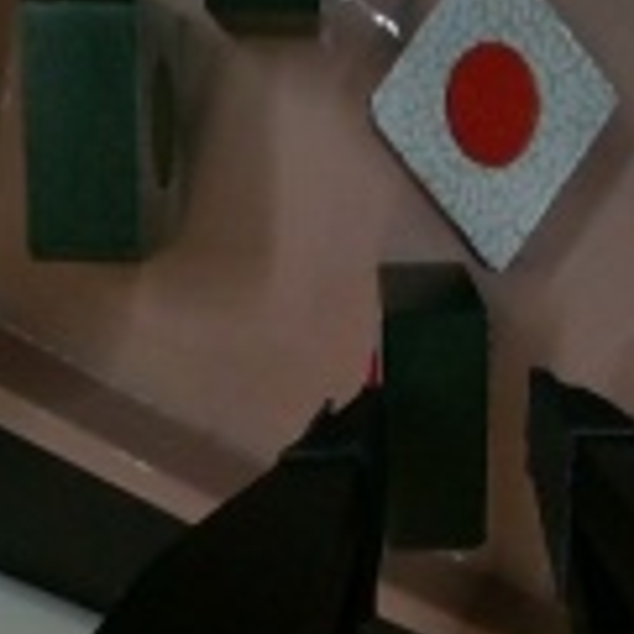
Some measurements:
### Estimate the camera's range to the surface at <568, 60>.
Options: 15.5 cm | 110.9 cm | 29.9 cm | 57.6 cm
15.5 cm

### Guess how far the surface at <510, 7> is from the lens.
Options: 15.5 cm | 33.1 cm
15.5 cm

### From the surface at <510, 7>, how far is the surface at <13, 154>?
Options: 10.9 cm | 3.3 cm | 6.0 cm | 1.8 cm
10.9 cm

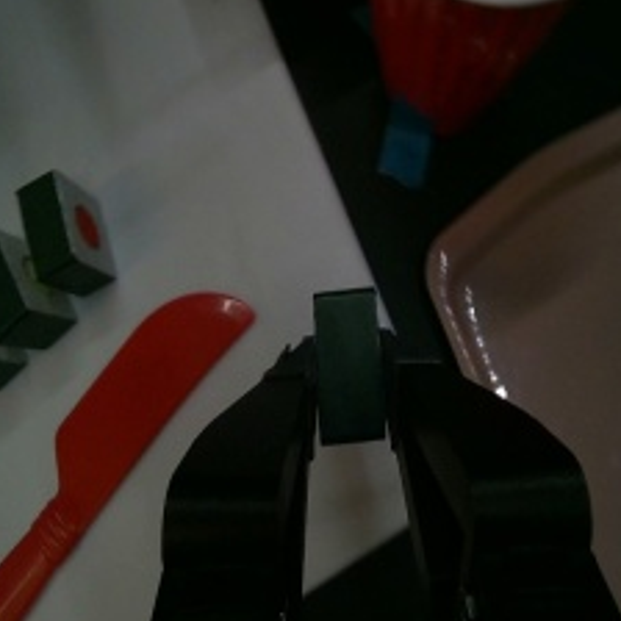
### Estimate the camera's range to the surface at <109, 406>.
Options: 23.0 cm | 48.7 cm
23.0 cm

### Guess how far the surface at <6, 162> is from the lens.
Options: 14.2 cm | 8.2 cm | 43.3 cm | 24.8 cm
24.8 cm

### From the pink tray at <589, 256>, how far is the surface at <109, 406>?
Options: 25.4 cm | 50.6 cm
25.4 cm

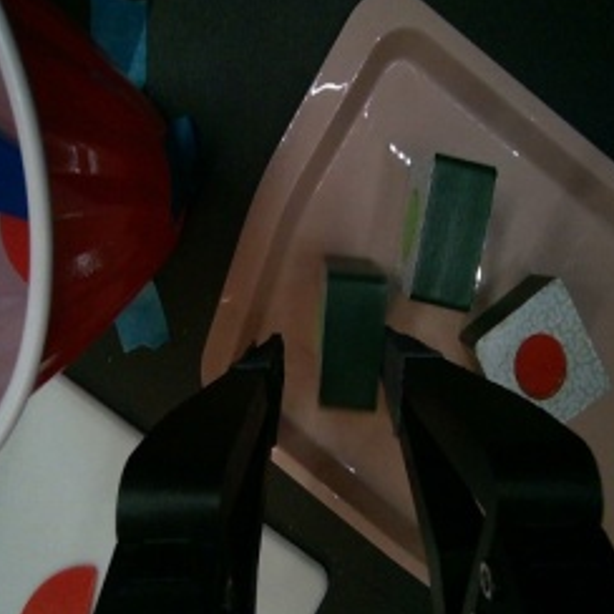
### Estimate the camera's range to the surface at <476, 11>.
Options: 14.7 cm | 27.7 cm
14.7 cm

### Guess how far the pink tray at <386, 81> is from the lens.
Options: 15.3 cm | 25.7 cm | 9.1 cm
15.3 cm

### From the pink tray at <386, 81>, how far is the surface at <607, 8>?
Options: 16.7 cm | 8.2 cm
8.2 cm

